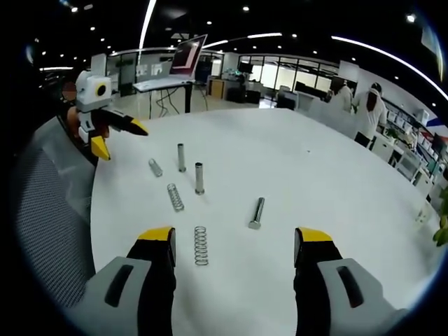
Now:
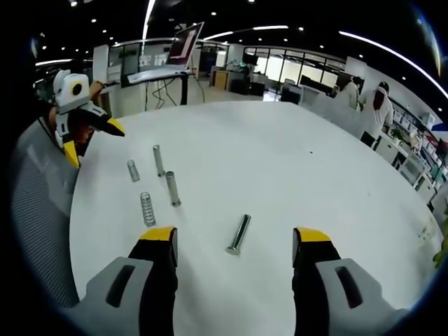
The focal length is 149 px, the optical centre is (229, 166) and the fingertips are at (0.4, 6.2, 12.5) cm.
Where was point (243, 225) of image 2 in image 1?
[259, 205]
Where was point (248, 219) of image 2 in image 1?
[262, 200]
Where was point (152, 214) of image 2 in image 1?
[180, 201]
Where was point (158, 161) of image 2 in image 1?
[181, 157]
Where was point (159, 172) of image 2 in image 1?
[180, 168]
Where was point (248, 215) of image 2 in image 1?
[262, 198]
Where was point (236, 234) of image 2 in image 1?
[255, 211]
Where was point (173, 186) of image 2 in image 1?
[200, 176]
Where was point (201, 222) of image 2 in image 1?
[224, 206]
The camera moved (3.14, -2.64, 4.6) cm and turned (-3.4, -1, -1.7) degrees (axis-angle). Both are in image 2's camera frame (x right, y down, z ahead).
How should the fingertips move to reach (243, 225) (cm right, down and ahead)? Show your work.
In image 1: (259, 205)
Lens distortion: too large to triangulate
Depth by eye ≈ 18.2 cm
Right of the camera ≈ 1.7 cm
Down from the camera ≈ 7.8 cm
From the fingertips = (right, down, depth) − fingertips = (1.7, 7.8, 18.2) − (0.4, 6.2, 12.5) = (1.3, 1.6, 5.7) cm
Between the fingers? no
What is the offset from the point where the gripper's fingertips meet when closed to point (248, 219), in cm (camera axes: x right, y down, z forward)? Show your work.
In image 1: (262, 200)
Lens distortion: small
Without the rotation = (262, 200) rotated by (3.4, 1, 1.7) degrees = (263, 192)
Disparity in y = 192 − 219 = -27 px
Pixels from centre = 192 − 166 = 26 px
Depth = (focal length × move down − pixels from centre × move ahead) ÷ disparity = (149 × (-2.64) − 26 × 4.6) ÷ (-27) = (-393.36 − 119.6) ÷ (-27) = -512.96 ÷ (-27) = 19.0 cm
Right of the camera ≈ 2.5 cm
Down from the camera ≈ 7.2 cm
From the fingertips = (right, down, depth) − fingertips = (2.5, 7.2, 19.0) − (0.4, 6.2, 12.5) = (2.1, 1.0, 6.5) cm
Between the fingers? no
